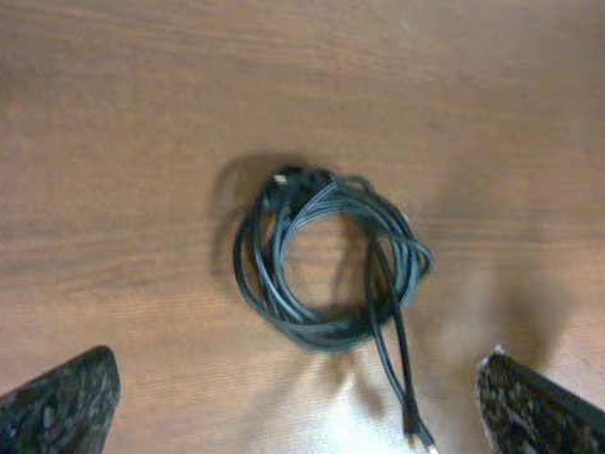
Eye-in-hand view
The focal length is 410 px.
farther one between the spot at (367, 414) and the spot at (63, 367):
The spot at (367, 414).
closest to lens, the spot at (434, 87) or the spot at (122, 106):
The spot at (122, 106).
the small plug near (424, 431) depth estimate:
0.293 m.
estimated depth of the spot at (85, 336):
0.251 m.
